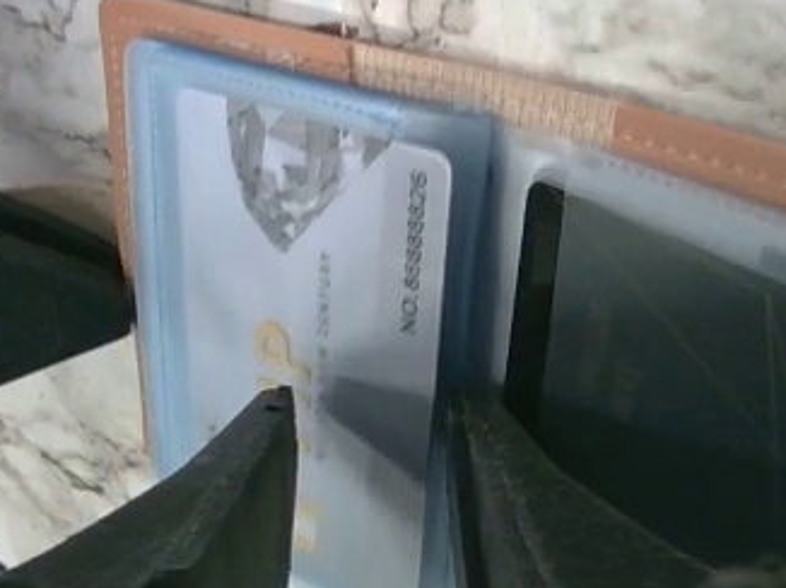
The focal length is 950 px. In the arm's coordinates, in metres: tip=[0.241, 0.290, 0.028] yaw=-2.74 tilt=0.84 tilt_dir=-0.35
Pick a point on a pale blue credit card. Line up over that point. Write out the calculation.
Pale blue credit card: pixel (312, 261)
Spot straight below the gripper: (383, 412)
Offset right in the image ≈ -0.012 m
Offset up in the image ≈ 0.023 m
Image right, in the arm's axes = (cos(yaw), sin(yaw)) = (cos(-2.74), sin(-2.74)) = (-0.920, -0.391)
Image up, in the arm's axes = (-sin(yaw), cos(yaw)) = (0.391, -0.920)
Move = offset right × image right + offset up × image up = -0.012 × (-0.920, -0.391) + 0.023 × (0.391, -0.920) = (0.020, -0.016) m
Target = tip + move = (0.241, 0.290) + (0.020, -0.016) = (0.261, 0.274) m
Distance to move = √(0.020² + (-0.016)²) = 0.026 m
Lined up to begin with (within 0.02 m)? 0.026 ≥ 0.02, so no
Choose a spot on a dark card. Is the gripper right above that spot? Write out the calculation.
Dark card: pixel (710, 381)
Spot straight below the gripper: (383, 412)
Offset right in the image ≈ 0.051 m
Offset up in the image ≈ 0.018 m
Image right, in the arm's axes = (cos(yaw), sin(yaw)) = (cos(-2.74), sin(-2.74)) = (-0.920, -0.391)
Image up, in the arm's axes = (-sin(yaw), cos(yaw)) = (0.391, -0.920)
Move = offset right × image right + offset up × image up = 0.051 × (-0.920, -0.391) + 0.018 × (0.391, -0.920) = (-0.040, -0.037) m
Target = tip + move = (0.241, 0.290) + (-0.040, -0.037) = (0.201, 0.253) m
Distance to move = √((-0.040)² + (-0.037)²) = 0.054 m
Lined up (within 0.02 m)? 0.054 ≥ 0.02, so no
